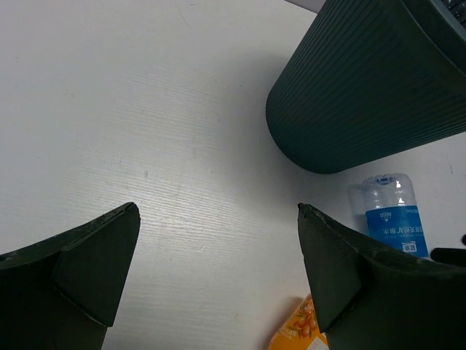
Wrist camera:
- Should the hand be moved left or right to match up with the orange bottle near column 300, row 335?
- Pretty sure it's right.
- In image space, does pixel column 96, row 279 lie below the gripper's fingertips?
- Yes.
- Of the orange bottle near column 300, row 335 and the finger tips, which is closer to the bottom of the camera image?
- The orange bottle near column 300, row 335 is nearer the bottom of the camera image than the finger tips.
